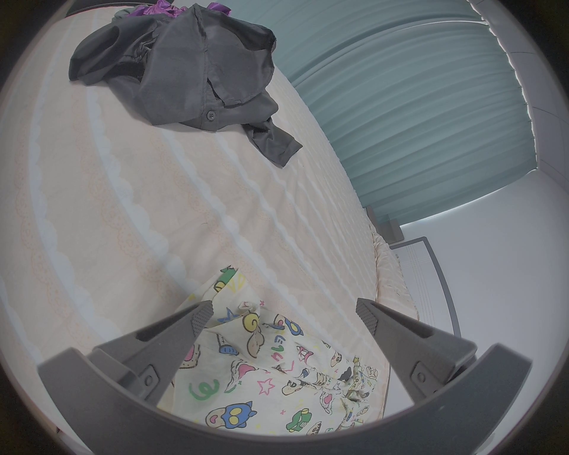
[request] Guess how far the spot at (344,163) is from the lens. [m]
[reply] 1.316
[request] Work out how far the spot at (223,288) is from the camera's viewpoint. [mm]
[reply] 138
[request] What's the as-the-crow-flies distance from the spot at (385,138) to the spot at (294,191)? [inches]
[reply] 51.6
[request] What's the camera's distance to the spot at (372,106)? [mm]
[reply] 936
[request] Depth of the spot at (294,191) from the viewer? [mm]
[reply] 320
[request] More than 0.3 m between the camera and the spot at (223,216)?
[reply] No.
